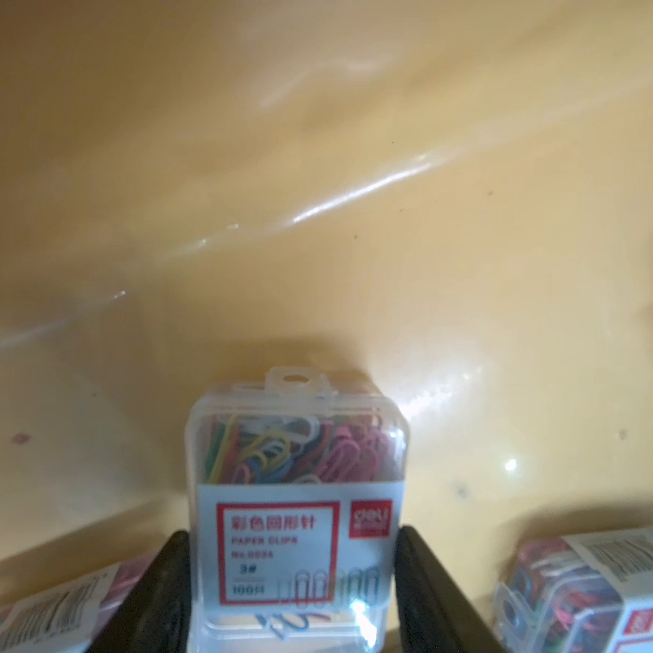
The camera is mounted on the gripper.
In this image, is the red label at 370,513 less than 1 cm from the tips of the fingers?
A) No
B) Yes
A) No

